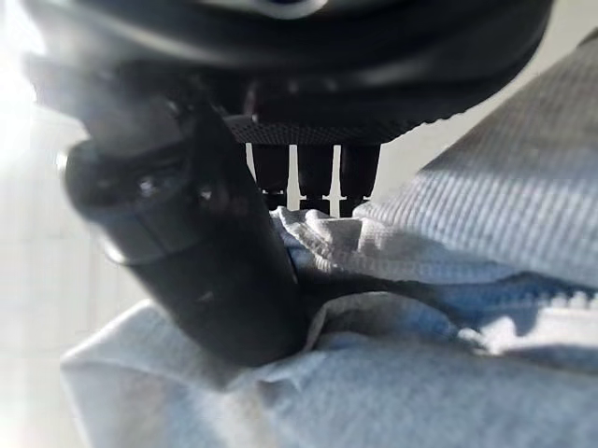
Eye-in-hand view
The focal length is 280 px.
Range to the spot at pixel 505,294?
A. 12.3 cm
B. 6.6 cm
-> B.
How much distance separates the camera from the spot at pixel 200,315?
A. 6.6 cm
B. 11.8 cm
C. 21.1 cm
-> A.
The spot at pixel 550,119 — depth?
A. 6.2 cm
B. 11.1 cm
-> A.
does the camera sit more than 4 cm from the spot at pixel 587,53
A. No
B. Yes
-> B.
